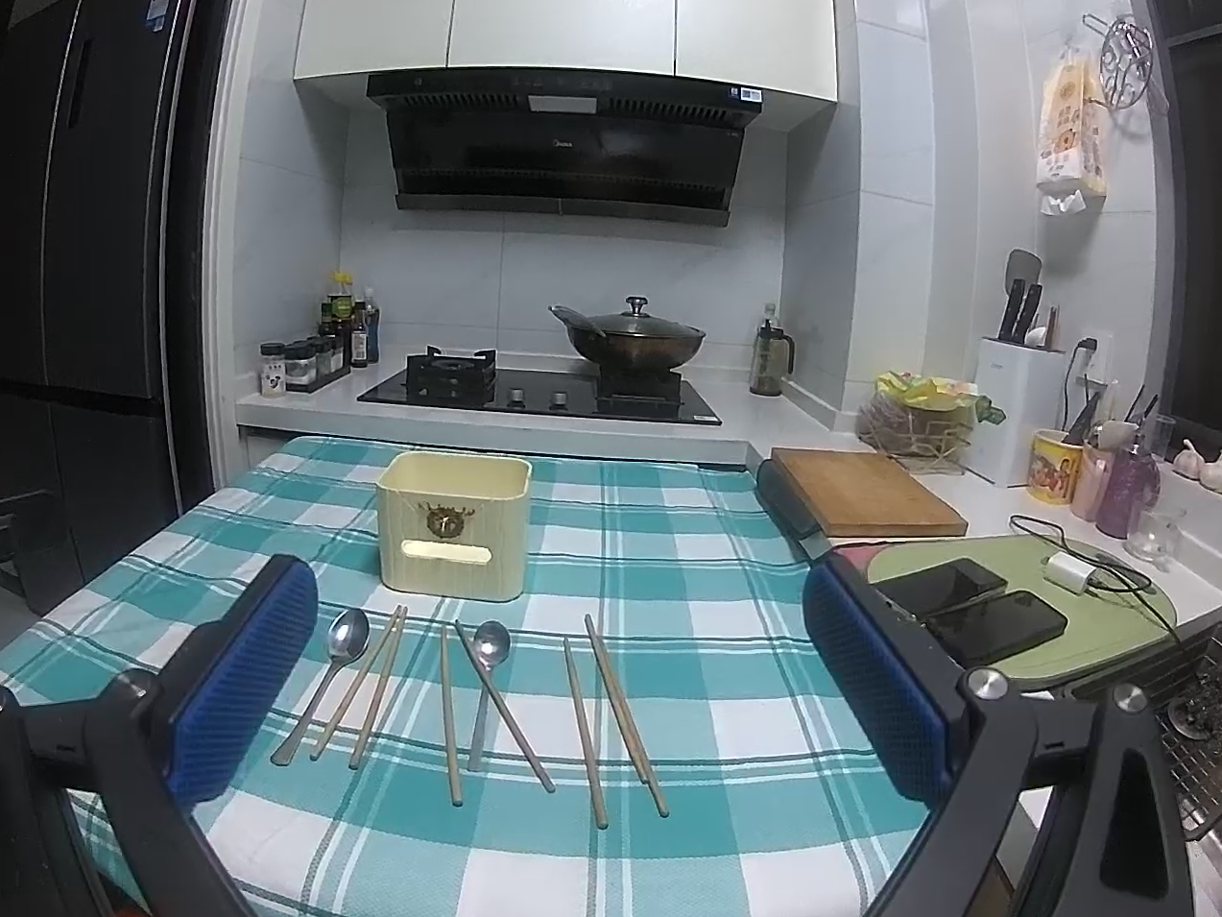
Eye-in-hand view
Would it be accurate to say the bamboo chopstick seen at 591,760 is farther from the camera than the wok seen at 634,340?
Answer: no
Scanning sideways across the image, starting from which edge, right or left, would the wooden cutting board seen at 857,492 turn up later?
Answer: left
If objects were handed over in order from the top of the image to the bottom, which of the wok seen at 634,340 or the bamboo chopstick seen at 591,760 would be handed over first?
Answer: the wok
